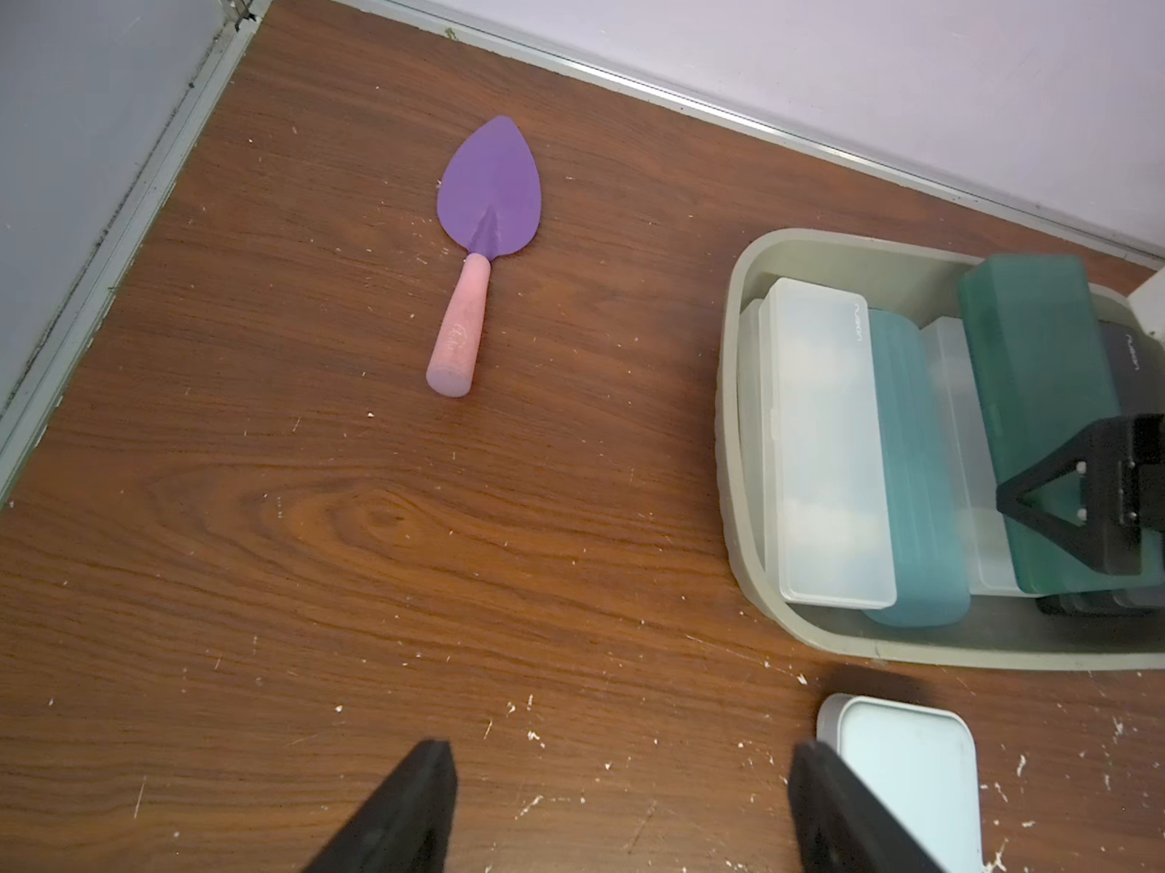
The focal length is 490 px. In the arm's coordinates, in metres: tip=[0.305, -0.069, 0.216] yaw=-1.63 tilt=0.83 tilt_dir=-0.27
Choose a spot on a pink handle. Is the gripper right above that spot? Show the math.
Pink handle: at (459, 337)
Going straight down, the gripper lands at: (544, 677)
Offset right in the picture ≈ -0.064 m
Offset up in the picture ≈ 0.183 m
Picture right, in the arm's axes = (cos(yaw), sin(yaw)) = (cos(-1.63), sin(-1.63)) = (-0.059, -0.998)
Picture up, in the arm's axes = (-sin(yaw), cos(yaw)) = (0.998, -0.059)
Move = offset right * picture right + offset up * picture up = -0.064 * (-0.059, -0.998) + 0.183 * (0.998, -0.059) = (0.186, 0.053) m
Target = tip + move = (0.305, -0.069) + (0.186, 0.053) = (0.491, -0.016) m
Distance to move = sqrt(0.186^2 + 0.053^2) = 0.193 m
Lined up (within 0.02 m)? 0.193 >= 0.02, so no
